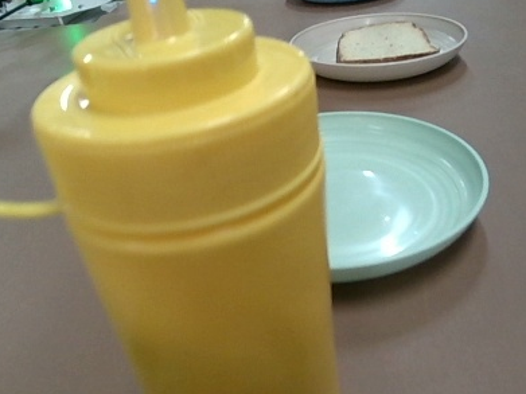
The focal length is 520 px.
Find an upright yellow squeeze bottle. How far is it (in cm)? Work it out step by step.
Position in the image: (207, 292)
Opposite edges: (74, 239), (324, 211)
Size in pixels = √((324 − 74)² + (239 − 211)²) = 252 px
Physical size ≈ 5.5 cm
Distance = focal length × physical size ÷ size in pixels = 520 × 5.5 ÷ 252 = 11.3 cm
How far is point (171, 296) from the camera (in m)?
0.108
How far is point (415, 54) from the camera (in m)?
0.547
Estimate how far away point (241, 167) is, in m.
0.096
